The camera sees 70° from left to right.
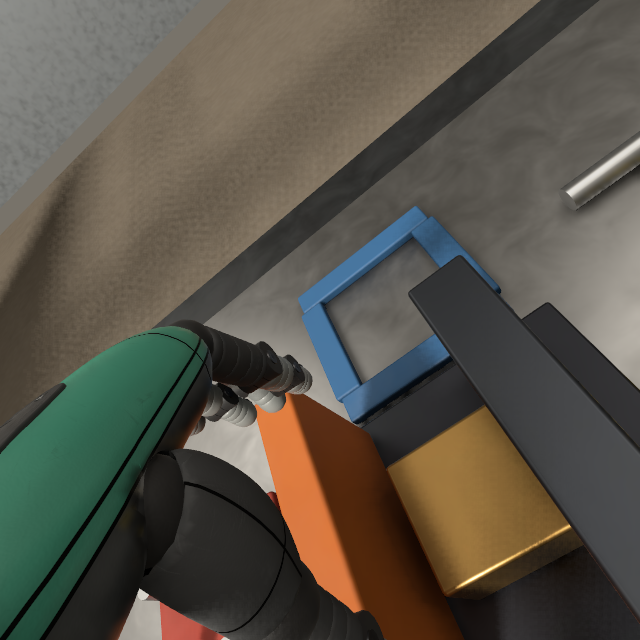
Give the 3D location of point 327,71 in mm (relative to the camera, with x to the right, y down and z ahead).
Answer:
(42, -1389, 2544)

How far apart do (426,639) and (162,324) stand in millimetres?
607

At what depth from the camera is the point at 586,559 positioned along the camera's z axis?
0.875 ft

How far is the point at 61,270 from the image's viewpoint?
3449 mm

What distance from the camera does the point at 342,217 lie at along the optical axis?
607 millimetres

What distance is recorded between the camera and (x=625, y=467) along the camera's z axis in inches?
7.02

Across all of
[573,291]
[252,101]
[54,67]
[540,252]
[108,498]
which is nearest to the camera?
[108,498]

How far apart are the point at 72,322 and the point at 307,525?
306.8 cm

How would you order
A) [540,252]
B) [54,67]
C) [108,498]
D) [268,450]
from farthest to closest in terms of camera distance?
[54,67] → [540,252] → [268,450] → [108,498]

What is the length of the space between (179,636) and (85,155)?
520.9 cm

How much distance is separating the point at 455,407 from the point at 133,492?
0.307m

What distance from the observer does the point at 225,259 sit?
221.5cm

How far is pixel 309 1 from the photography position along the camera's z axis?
125.76 inches

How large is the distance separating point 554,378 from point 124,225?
11.049ft

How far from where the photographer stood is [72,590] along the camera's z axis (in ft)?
0.218

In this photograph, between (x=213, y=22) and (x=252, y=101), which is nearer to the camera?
(x=252, y=101)

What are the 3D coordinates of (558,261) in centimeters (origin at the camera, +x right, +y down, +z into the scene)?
(21.3, -5.2, 40.7)

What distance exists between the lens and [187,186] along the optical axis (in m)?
2.875

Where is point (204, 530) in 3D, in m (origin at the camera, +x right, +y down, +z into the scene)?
(-0.023, 0.041, 0.089)

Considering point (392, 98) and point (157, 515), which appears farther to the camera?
point (392, 98)

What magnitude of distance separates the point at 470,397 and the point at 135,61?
614.8 centimetres

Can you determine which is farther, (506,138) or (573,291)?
(506,138)

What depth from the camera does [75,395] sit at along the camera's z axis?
0.096m
